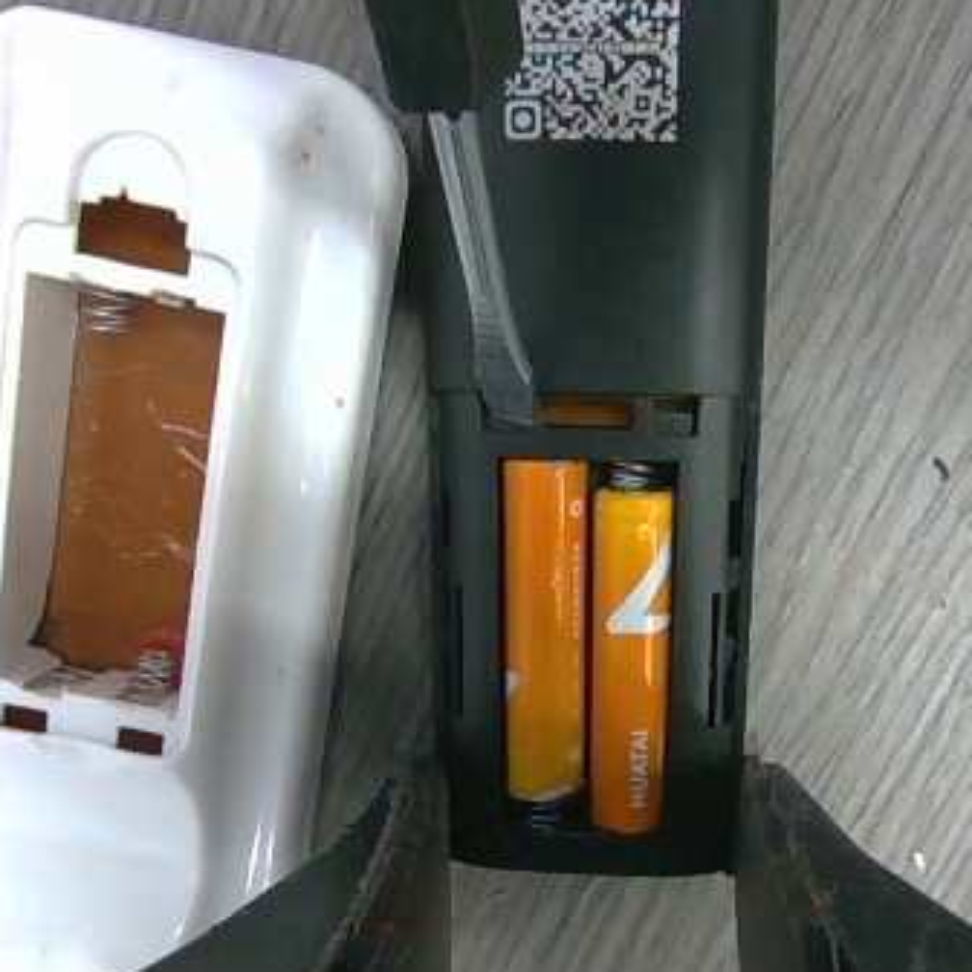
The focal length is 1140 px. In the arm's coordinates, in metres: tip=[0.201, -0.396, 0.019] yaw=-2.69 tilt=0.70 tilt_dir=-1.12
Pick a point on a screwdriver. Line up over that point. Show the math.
Screwdriver: at (435, 1)
Spot straight below the gripper: (602, 784)
Offset right in the picture ≈ -0.010 m
Offset up in the picture ≈ 0.074 m
Picture right, in the arm's axes = (cos(yaw), sin(yaw)) = (cos(-2.69), sin(-2.69)) = (-0.900, -0.436)
Picture up, in the arm's axes = (-sin(yaw), cos(yaw)) = (0.436, -0.900)
Move = offset right × picture right + offset up × picture up = -0.010 × (-0.900, -0.436) + 0.074 × (0.436, -0.900) = (0.041, -0.062) m
Target = tip + move = (0.201, -0.396) + (0.041, -0.062) = (0.242, -0.458) m
Distance to move = √(0.041² + (-0.062)²) = 0.074 m
Already lined up (within 0.02 m)? 0.074 ≥ 0.02, so no
